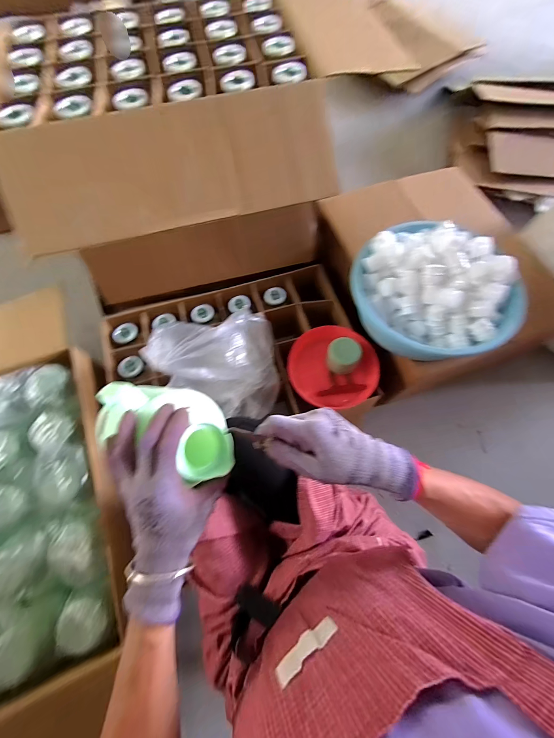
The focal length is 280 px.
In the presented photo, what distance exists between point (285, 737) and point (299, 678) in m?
0.039

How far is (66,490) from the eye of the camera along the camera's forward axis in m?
0.581

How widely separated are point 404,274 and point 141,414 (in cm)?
61.4

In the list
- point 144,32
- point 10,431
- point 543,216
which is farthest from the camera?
point 543,216

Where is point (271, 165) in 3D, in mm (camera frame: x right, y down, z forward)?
(-12, -425, 587)

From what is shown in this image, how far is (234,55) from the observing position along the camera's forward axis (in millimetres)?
635

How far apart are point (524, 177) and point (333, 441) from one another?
173.8 centimetres

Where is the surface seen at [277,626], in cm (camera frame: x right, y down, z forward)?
(0.0, 28.4, 31.0)

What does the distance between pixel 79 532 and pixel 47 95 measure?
0.878 m

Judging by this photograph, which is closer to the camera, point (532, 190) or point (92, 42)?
point (92, 42)

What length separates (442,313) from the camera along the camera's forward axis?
63.7 centimetres

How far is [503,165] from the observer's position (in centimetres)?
130.4

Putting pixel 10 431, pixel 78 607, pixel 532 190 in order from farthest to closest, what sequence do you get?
pixel 532 190, pixel 10 431, pixel 78 607

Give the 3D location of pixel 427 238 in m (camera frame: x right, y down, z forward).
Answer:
(0.351, -0.305, 0.656)

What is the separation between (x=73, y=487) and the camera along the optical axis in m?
0.592

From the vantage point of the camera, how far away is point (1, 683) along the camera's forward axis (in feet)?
1.594

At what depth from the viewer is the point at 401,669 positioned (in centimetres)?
18.9

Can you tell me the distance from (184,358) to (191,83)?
1.852ft

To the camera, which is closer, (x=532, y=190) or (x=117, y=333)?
(x=117, y=333)

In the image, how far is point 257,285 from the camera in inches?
34.10

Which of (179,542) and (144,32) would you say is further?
(144,32)

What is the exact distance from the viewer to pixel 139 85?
0.587 m

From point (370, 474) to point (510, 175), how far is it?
1762 mm
